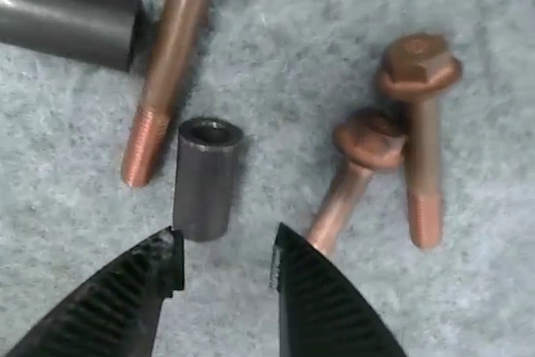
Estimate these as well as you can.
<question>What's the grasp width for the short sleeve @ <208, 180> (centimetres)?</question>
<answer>~2.0 cm</answer>
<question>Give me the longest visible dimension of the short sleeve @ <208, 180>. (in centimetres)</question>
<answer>~4.0 cm</answer>
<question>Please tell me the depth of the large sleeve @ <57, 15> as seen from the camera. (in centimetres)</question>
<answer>~10.1 cm</answer>
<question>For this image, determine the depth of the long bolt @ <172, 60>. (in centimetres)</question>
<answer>~11.0 cm</answer>
